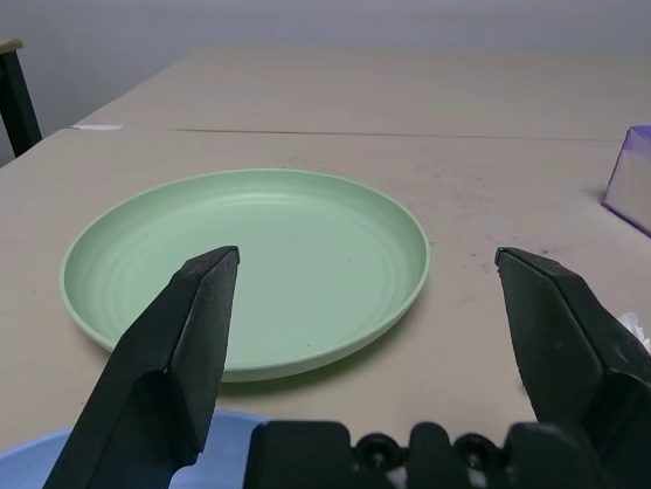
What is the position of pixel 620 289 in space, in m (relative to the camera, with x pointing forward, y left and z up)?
(0.260, -0.170, -0.026)

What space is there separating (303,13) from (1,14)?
2.797 feet

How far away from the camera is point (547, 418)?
0.095m

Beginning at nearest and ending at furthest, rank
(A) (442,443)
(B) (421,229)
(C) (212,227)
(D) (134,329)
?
(A) (442,443), (D) (134,329), (B) (421,229), (C) (212,227)

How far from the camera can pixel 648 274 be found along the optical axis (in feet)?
0.893

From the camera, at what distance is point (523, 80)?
2.468ft

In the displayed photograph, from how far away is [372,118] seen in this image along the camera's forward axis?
0.554 metres

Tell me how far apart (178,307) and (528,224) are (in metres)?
0.297

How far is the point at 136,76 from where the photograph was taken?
1307 millimetres

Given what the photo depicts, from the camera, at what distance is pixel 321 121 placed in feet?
1.803

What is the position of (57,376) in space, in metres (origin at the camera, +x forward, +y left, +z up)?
(0.207, 0.119, -0.059)

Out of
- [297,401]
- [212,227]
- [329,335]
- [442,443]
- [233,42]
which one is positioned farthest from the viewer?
[233,42]

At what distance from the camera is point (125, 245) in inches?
11.15

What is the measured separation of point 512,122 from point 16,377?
0.537 metres

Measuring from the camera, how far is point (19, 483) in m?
0.144

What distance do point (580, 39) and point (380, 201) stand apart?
3.447 ft

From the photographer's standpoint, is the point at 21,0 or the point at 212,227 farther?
the point at 21,0

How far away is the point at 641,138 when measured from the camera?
0.314 metres

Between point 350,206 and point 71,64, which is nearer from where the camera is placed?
point 350,206

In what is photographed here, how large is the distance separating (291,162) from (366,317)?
0.238 metres

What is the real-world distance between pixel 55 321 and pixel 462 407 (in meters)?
0.204

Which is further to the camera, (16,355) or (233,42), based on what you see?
(233,42)

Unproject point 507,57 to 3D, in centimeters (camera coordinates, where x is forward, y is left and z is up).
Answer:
(93.3, -38.0, 39.0)
